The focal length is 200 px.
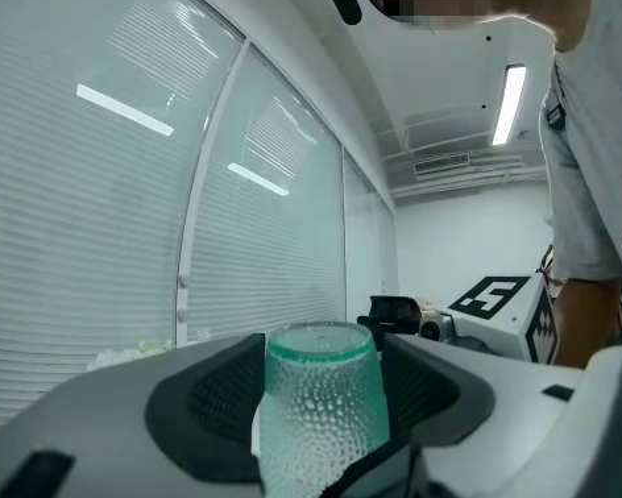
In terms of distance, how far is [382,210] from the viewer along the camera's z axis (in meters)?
2.75

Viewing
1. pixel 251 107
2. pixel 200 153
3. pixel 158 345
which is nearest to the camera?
pixel 158 345

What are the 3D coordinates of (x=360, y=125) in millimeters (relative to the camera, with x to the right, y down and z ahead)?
(611, -1569, 2219)

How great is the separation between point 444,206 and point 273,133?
3573 mm

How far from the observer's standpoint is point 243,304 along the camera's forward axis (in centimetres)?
70.6

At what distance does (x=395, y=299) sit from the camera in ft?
3.65

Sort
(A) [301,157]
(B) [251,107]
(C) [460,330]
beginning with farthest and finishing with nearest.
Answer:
1. (A) [301,157]
2. (B) [251,107]
3. (C) [460,330]

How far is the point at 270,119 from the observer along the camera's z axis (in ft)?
2.99

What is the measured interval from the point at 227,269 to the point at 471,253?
3728mm

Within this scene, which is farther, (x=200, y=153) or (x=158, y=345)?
(x=200, y=153)

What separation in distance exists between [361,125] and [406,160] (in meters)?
1.44

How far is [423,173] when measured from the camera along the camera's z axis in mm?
2862

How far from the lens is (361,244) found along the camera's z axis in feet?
5.97

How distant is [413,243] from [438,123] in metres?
2.07

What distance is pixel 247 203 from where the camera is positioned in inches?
30.27

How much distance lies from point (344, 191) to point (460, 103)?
237.2 cm

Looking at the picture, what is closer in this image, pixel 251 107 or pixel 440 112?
pixel 251 107

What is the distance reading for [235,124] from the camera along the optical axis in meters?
0.73

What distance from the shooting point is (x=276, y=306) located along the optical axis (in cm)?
84.8

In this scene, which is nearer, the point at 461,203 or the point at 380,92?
the point at 380,92

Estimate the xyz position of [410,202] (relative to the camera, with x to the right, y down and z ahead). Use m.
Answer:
(1.958, -0.927, 3.574)

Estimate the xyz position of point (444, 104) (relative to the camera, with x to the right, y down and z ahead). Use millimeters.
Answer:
(1828, -2014, 2026)

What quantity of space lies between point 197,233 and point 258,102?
2.429ft
